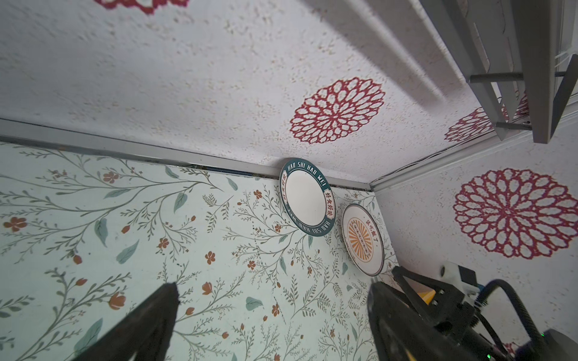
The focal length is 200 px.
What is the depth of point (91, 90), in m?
0.244
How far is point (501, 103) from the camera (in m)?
0.242
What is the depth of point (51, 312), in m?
0.204
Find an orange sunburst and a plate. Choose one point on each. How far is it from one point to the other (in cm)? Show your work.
Orange sunburst: pixel (360, 238), depth ≈ 55.9 cm
Plate: pixel (306, 189), depth ≈ 50.3 cm
Gap in the image plane ≈ 20.7 cm
Depth gap = 55.9 - 50.3 = 5.6 cm
Distance = √(gap in the image plane² + depth gap²) = √(20.7² + 5.6²) = 21.4 cm
